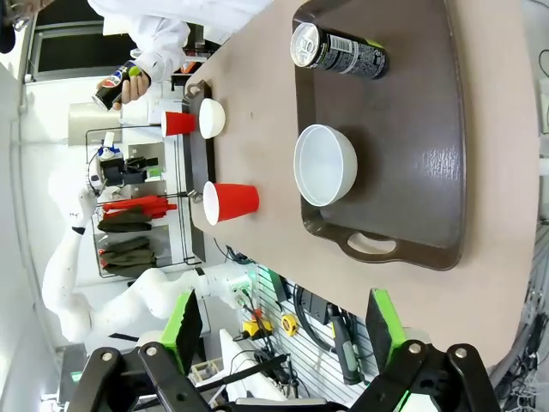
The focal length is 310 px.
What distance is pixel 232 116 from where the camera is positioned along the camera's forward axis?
0.79 metres

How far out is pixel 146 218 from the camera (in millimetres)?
3921

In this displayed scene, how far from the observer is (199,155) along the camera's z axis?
3.533ft

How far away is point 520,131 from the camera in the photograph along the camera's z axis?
8.88 inches

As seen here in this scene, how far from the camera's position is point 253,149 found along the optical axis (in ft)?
2.32

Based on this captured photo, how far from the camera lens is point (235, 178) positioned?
82.2cm

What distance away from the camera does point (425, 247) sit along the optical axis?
34.1 cm

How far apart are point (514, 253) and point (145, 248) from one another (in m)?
4.32

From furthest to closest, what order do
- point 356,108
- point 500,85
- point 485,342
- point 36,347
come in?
1. point 36,347
2. point 356,108
3. point 485,342
4. point 500,85

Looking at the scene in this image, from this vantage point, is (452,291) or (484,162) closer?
(484,162)

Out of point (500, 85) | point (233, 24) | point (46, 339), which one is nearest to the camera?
point (500, 85)

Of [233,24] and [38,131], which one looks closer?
[233,24]

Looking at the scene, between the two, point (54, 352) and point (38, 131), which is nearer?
point (38, 131)

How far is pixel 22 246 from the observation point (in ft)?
10.63

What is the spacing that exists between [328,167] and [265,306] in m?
0.75

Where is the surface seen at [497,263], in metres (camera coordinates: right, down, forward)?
(0.233, 0.053, 0.265)

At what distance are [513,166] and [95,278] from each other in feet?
15.33

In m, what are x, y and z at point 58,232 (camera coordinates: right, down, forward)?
(-3.090, 0.282, 3.681)

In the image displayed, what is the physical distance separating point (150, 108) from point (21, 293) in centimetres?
320.7

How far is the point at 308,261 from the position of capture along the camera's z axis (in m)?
0.57

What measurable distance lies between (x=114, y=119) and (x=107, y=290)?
2448mm

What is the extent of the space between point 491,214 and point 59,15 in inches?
213.72

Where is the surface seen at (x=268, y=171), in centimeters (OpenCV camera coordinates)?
(-1.3, -8.7, 65.6)
